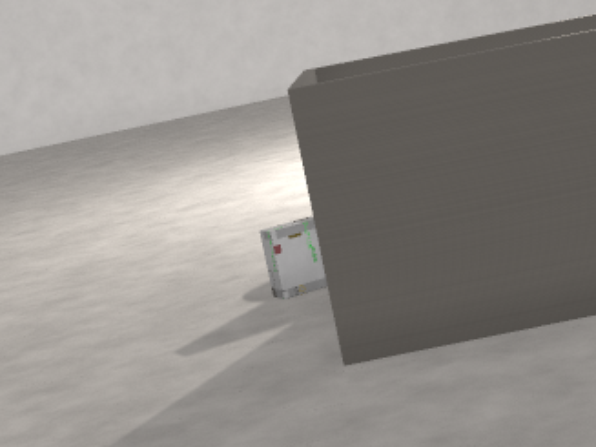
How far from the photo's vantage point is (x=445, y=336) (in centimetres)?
106.5

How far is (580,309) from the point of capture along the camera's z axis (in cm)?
105.6

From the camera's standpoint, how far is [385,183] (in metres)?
1.05

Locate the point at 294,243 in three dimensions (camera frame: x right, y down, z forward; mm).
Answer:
(-3, 20, 1371)

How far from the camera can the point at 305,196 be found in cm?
210.6

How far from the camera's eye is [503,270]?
1.05 metres

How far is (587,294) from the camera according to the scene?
1054mm

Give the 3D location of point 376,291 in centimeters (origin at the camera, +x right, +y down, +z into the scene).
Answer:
(6.1, 5.3, 106.2)

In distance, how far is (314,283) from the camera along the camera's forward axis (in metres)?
1.38

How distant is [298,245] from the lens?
54.05 inches

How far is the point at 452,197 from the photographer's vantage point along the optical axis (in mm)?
1047
